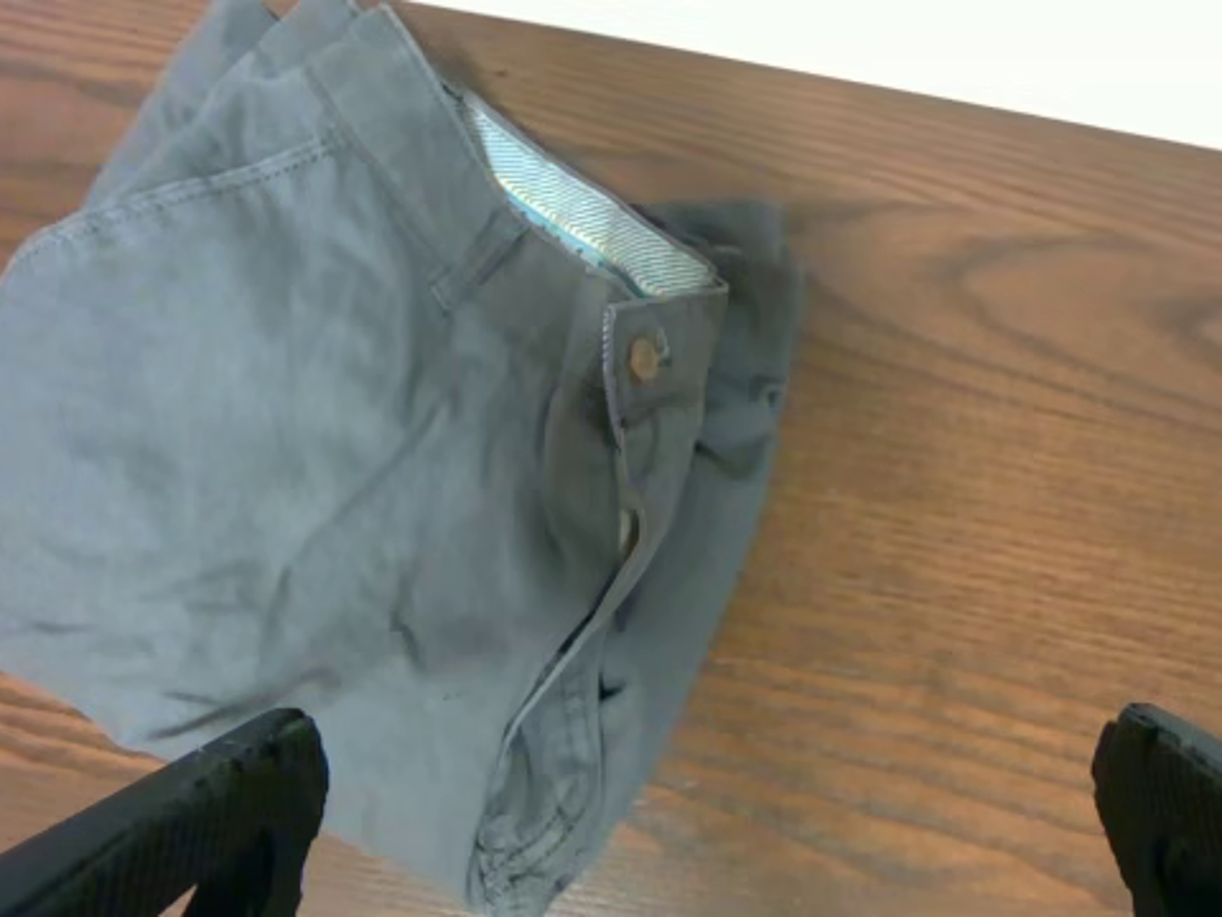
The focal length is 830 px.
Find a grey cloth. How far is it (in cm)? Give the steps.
Pixel: (337, 434)
Edge pixels: (18, 252), (717, 618)
Apparent size = sqrt((717 - 18)^2 + (618 - 252)^2) = 789 px
Real size ≈ 25.0 cm
Depth = focal length * real size / apparent size = 830 * 25.0 / 789 = 26.3 cm
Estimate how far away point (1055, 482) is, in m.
0.35
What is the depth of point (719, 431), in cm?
32.1
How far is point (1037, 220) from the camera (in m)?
0.39
